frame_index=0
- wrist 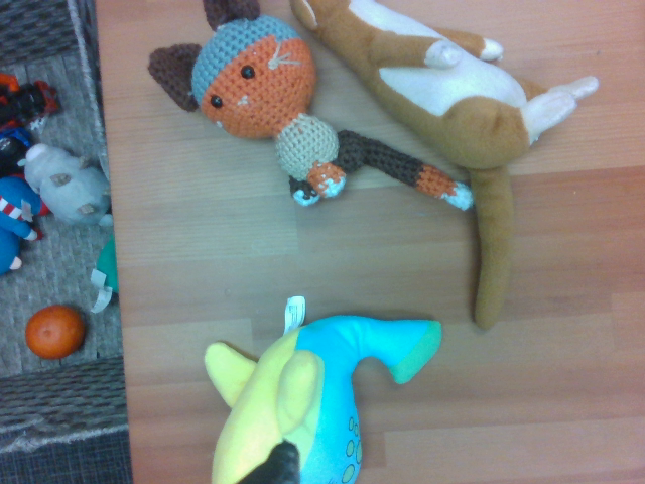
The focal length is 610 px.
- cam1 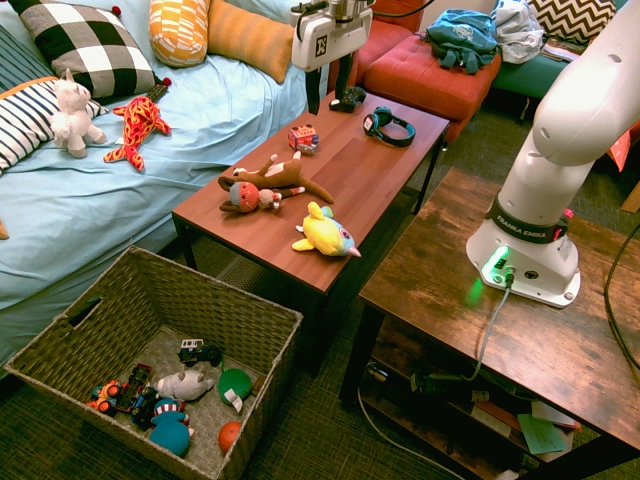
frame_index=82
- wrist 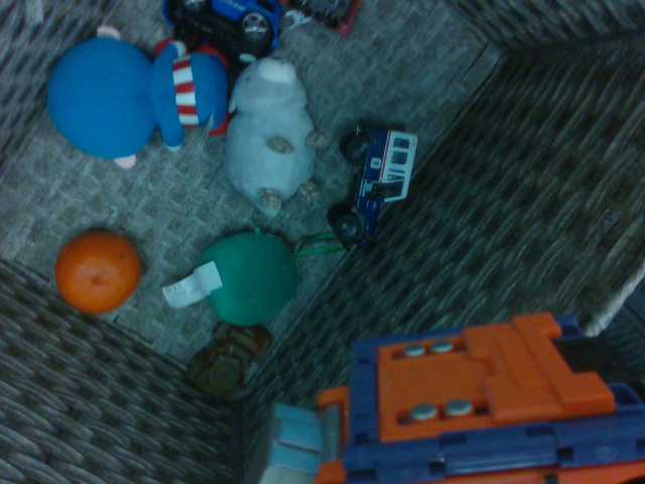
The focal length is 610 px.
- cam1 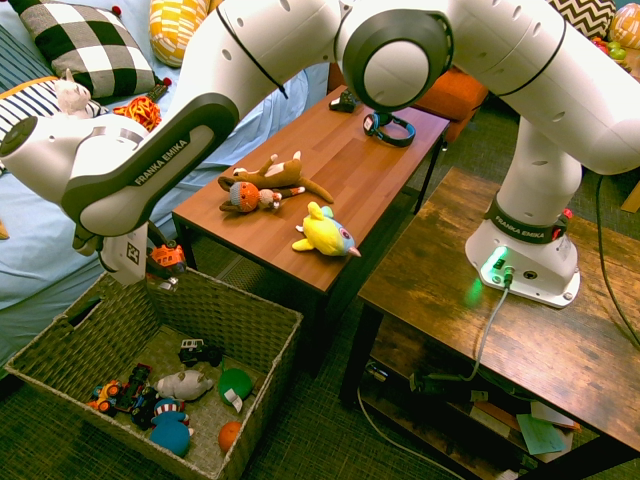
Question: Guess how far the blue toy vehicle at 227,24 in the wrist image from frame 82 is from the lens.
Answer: 0.424 m

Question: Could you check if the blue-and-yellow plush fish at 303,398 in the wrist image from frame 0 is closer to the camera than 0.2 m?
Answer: no

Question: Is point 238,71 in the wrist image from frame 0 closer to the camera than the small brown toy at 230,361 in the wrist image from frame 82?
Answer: yes

